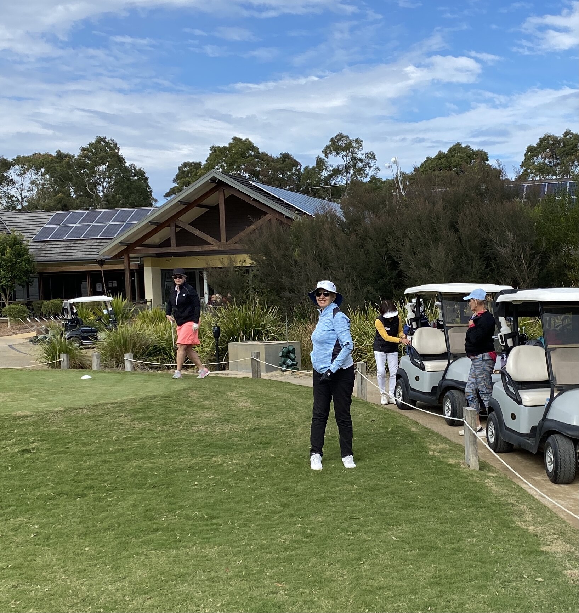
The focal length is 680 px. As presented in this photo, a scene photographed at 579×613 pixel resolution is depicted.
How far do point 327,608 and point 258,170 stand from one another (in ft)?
159

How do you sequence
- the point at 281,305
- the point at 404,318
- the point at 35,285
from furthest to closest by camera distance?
the point at 35,285
the point at 281,305
the point at 404,318

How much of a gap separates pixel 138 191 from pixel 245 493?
58.0 metres

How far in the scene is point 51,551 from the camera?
461 centimetres

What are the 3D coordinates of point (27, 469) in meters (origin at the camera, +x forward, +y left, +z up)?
(6.11, 2.35, -1.46)

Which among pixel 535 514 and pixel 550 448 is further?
pixel 550 448

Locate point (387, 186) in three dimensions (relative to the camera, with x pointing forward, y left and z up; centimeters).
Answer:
(2058, -297, 363)

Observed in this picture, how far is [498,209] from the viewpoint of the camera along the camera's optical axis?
1482 centimetres

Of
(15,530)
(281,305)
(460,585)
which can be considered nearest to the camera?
(460,585)

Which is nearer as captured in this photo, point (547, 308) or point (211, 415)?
point (547, 308)

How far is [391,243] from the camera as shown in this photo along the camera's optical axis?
16.0 meters

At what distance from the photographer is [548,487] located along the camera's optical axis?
6258 millimetres

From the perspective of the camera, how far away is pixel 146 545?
4715mm

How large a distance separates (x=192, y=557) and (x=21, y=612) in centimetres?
111

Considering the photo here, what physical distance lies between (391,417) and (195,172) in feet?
154

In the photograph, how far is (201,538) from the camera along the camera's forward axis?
4.84 m

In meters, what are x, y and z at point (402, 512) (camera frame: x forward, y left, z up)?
(5.33, -0.88, -1.61)

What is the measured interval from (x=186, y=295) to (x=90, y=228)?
943 inches

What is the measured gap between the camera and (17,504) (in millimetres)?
5418

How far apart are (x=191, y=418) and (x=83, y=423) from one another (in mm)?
1214

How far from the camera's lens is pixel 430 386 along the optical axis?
9.51 meters

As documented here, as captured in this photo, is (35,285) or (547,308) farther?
(35,285)

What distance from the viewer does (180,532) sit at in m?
4.94
